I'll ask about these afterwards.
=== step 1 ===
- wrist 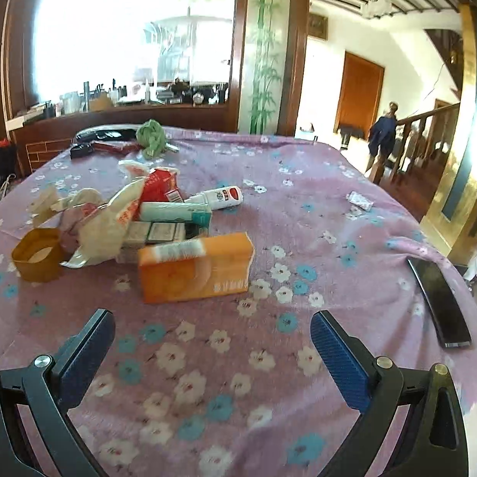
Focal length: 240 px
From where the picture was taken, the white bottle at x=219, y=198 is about 33.7 cm away.
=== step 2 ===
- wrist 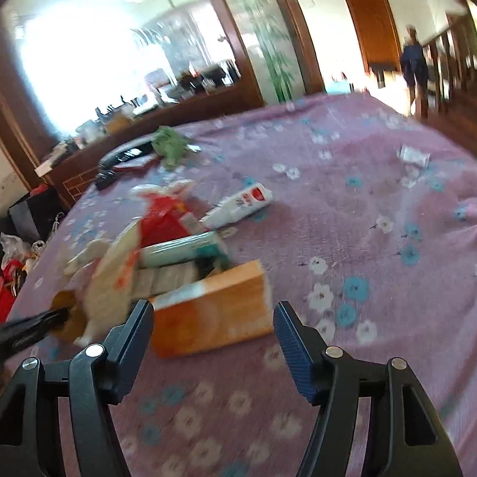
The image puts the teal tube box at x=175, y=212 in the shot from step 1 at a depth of 24.6 cm.
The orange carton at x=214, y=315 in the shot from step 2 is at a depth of 17.0 cm.
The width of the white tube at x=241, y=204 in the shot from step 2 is 3.2 cm.
